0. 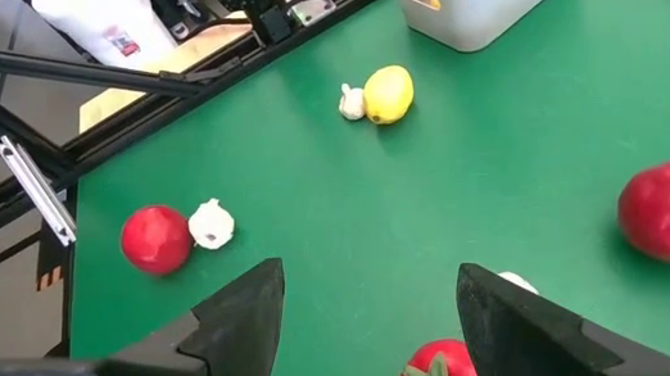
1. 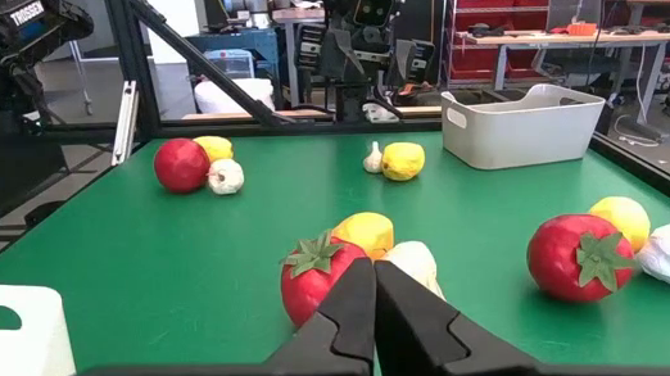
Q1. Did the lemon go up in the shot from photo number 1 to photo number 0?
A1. Yes

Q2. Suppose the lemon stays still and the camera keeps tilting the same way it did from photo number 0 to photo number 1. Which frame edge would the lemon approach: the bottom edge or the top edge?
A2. The bottom edge

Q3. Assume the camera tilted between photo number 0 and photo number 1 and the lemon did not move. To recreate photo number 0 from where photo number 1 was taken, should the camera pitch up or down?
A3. Down

